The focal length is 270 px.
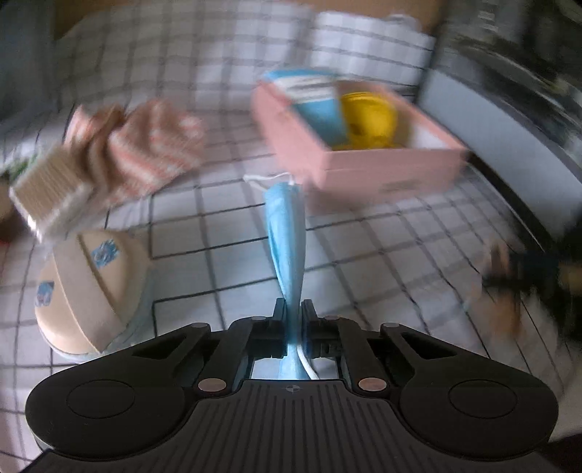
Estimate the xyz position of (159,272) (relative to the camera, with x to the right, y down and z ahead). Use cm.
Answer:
(-10.2, 2.5, 19.0)

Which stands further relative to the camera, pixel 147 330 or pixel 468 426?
pixel 147 330

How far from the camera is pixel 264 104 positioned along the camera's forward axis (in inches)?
11.60

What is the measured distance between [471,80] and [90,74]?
53.8 cm

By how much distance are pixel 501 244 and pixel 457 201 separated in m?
0.082

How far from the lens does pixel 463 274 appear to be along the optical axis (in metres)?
0.229

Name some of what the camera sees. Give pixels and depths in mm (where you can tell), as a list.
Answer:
- pink box (382, 167): 228 mm
- striped cloth (146, 149): 226 mm
- blue face mask (286, 233)
- blue packet (313, 98): 262 mm
- yellow perforated ball (369, 120): 311 mm

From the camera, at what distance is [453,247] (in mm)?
251

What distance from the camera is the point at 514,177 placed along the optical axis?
0.891 feet

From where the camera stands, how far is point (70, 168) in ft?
0.613

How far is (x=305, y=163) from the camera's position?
0.231 meters

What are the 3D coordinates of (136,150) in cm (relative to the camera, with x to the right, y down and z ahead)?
(-14.9, -8.5, 22.1)

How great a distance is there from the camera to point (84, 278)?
0.132m

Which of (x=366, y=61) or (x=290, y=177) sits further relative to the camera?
(x=366, y=61)

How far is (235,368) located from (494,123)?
1.369 feet

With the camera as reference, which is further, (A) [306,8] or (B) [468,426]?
(A) [306,8]

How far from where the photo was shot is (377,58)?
1.153ft

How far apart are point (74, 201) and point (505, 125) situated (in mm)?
510
